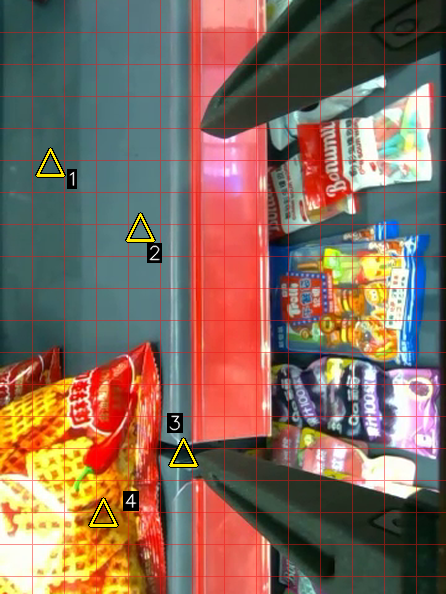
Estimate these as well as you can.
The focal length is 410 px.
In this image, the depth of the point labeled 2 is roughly 262 millimetres.
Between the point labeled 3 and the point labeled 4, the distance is 57 millimetres.
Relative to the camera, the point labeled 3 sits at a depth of 242 millimetres.
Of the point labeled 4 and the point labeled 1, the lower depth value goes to the point labeled 4.
